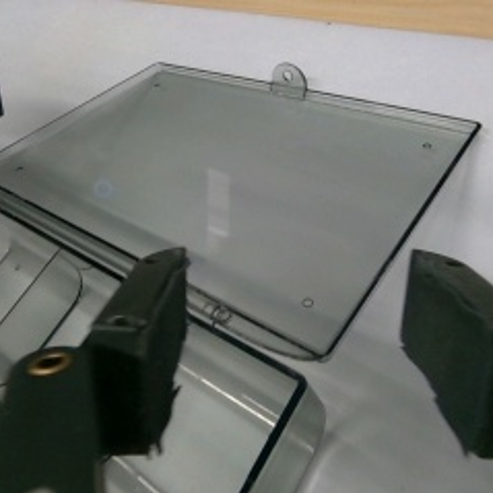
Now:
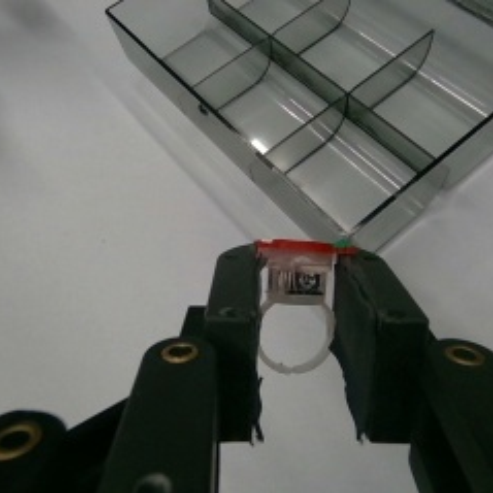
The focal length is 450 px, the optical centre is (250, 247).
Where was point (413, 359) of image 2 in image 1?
on the gripper
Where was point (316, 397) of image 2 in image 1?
out of view
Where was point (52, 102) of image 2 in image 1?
out of view
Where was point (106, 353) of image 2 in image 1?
out of view
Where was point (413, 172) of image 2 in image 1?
out of view
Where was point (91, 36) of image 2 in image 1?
out of view
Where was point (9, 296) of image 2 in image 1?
out of view
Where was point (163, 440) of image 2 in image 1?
on the gripper
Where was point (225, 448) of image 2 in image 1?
out of view
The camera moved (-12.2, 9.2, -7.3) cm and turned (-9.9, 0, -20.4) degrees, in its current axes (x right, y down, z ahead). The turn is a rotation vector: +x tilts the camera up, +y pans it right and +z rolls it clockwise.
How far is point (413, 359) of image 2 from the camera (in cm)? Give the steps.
In image 1: it moves with the camera, so can't triangulate
Estimated depth ≈ 6.9 cm
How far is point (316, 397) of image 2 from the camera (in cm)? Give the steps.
In image 1: out of view, so can't triangulate
Estimated depth ≈ 18.1 cm
